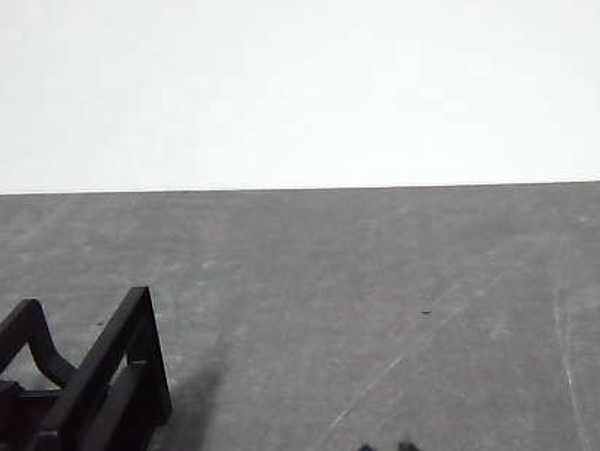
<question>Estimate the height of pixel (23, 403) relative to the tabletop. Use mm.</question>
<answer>~17 mm</answer>
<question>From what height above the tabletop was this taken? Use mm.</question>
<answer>~224 mm</answer>
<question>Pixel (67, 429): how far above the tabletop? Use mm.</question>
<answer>~73 mm</answer>
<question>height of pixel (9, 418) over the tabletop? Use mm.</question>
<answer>~16 mm</answer>
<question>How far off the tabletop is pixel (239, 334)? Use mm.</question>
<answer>~0 mm</answer>
